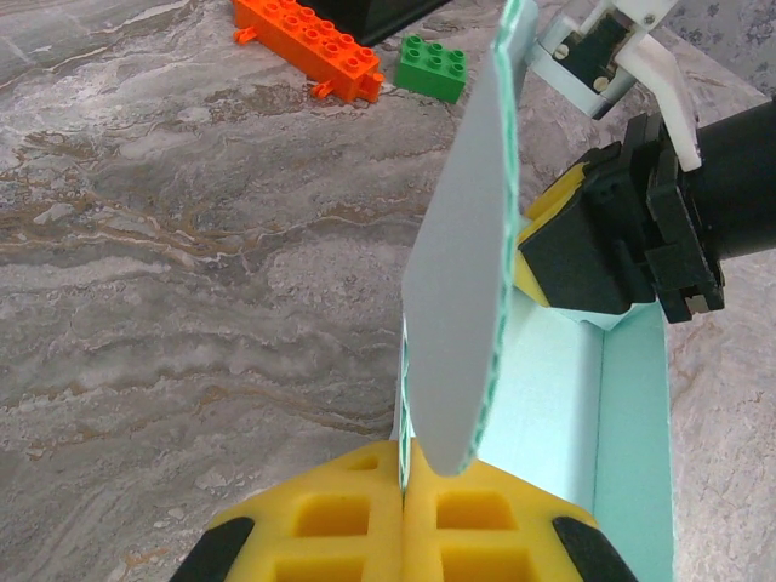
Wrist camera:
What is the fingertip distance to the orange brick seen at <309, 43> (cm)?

Approximately 28.8 cm

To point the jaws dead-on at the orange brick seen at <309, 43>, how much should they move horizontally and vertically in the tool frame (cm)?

Left: 5.8 cm; up: 8.5 cm

